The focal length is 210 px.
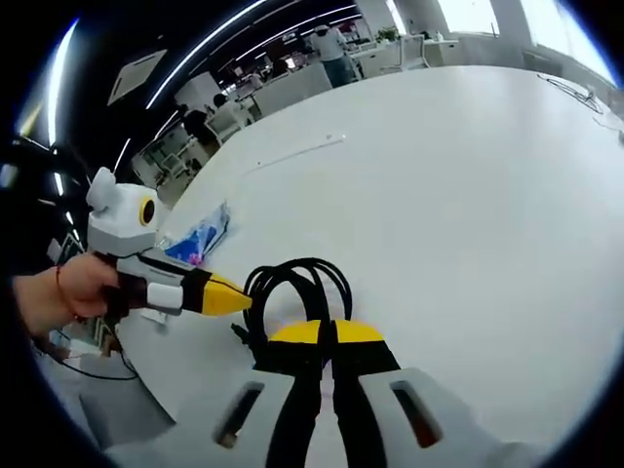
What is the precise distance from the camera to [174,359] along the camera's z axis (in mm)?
213

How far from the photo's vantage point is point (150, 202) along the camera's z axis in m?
0.143

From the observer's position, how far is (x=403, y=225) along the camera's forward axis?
0.215m

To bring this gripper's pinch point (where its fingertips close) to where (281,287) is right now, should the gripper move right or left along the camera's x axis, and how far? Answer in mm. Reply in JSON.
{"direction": "left", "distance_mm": 60}

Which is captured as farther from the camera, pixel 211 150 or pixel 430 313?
pixel 211 150

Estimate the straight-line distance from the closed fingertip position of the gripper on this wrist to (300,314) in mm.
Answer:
85

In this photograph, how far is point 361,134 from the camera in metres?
0.391

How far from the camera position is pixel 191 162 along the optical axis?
3.836m

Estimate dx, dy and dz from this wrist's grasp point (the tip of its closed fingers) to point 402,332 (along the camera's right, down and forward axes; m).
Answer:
(0.055, 0.033, 0.020)

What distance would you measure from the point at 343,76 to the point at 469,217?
2.692 m

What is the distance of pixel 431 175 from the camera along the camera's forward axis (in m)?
0.242

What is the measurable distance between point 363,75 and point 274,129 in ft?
8.022

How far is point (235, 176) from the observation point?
0.536m

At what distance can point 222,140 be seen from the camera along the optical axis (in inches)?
102.55

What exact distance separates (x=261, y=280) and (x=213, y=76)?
6.056m

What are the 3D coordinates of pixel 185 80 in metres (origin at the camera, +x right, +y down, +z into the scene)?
(-3.570, -3.820, 3.418)

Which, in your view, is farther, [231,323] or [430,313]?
[231,323]

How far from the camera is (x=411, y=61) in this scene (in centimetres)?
152.2

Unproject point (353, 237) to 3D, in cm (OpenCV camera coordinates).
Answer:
(3.5, 1.2, 23.4)

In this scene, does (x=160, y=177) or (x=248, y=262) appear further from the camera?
(x=160, y=177)

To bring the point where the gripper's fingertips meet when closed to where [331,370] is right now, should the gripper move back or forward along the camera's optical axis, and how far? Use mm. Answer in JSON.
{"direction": "forward", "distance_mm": 20}

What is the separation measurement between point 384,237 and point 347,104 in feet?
1.706

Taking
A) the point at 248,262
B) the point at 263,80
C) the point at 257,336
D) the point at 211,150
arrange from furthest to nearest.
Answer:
the point at 211,150
the point at 263,80
the point at 248,262
the point at 257,336

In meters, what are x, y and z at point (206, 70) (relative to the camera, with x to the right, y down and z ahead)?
(-3.055, -4.100, 3.562)

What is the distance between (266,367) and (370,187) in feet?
0.839

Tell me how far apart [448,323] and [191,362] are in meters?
0.319

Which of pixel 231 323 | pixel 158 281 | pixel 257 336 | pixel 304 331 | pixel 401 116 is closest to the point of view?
pixel 304 331
